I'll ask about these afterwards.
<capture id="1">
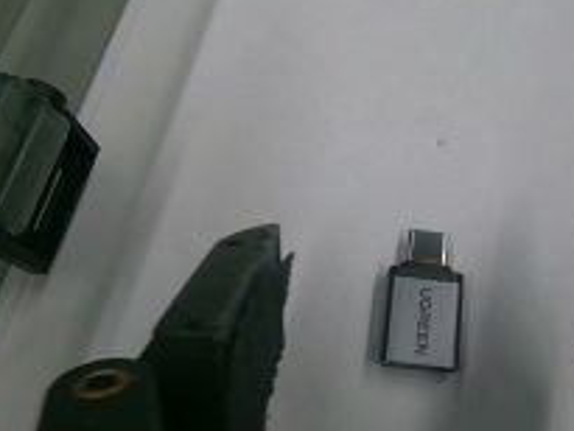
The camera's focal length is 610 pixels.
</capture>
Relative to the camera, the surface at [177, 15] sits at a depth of 15 cm.
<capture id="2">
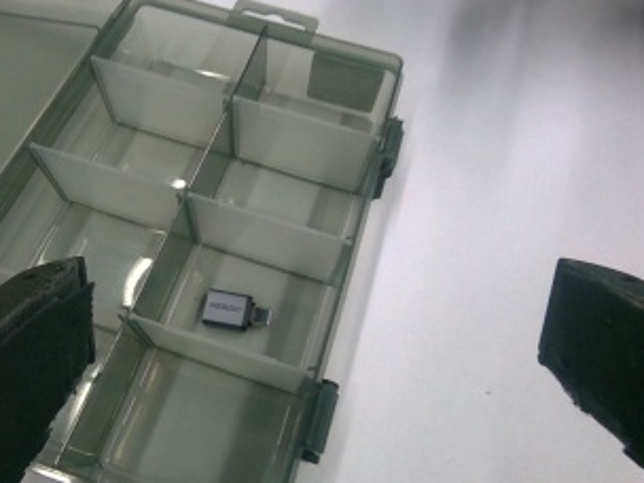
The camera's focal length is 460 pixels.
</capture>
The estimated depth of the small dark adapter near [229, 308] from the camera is 19 cm.
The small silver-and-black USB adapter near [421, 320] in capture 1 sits 11 cm from the camera.
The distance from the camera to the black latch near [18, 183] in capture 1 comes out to 10 cm.
